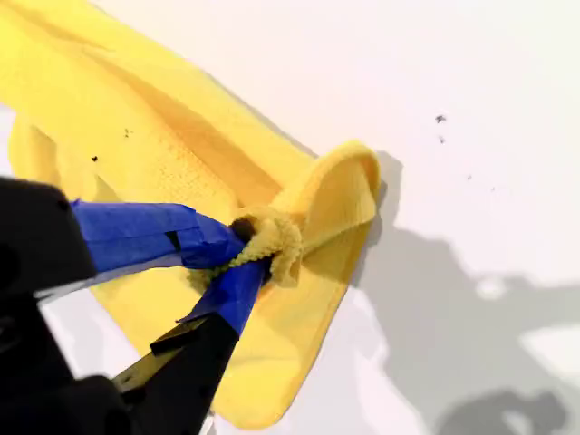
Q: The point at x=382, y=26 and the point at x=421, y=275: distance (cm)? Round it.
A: Close to 11 cm.
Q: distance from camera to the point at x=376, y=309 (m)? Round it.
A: Roughly 0.20 m.
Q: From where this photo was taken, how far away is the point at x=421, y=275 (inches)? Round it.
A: Around 7 in.
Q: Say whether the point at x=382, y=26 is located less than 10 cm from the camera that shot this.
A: no
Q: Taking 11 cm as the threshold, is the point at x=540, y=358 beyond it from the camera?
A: yes
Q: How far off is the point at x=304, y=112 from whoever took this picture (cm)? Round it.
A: 21 cm from the camera.
